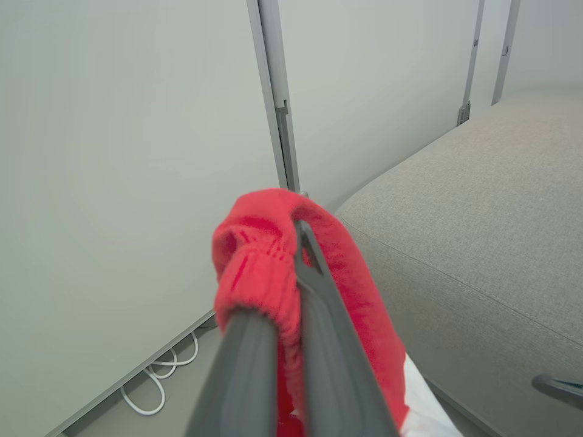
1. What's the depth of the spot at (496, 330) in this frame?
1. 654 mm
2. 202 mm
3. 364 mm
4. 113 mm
3
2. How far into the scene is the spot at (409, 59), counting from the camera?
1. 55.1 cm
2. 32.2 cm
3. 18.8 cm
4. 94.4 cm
4
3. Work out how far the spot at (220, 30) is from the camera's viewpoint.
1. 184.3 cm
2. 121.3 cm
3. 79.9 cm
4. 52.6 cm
4
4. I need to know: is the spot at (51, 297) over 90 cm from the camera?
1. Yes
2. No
2
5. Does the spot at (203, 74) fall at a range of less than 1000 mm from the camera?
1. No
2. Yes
2
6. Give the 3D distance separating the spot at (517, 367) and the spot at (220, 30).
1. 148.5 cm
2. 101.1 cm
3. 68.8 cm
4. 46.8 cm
3
